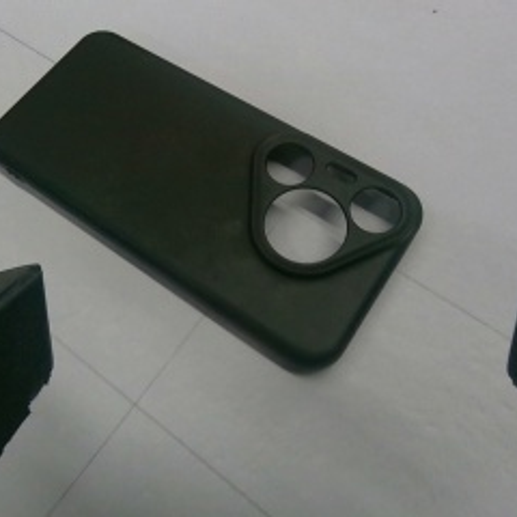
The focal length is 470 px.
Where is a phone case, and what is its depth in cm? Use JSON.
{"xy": [190, 240], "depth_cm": 16.9}
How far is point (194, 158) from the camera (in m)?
0.181
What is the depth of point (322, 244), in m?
0.176
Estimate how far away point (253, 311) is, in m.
0.158
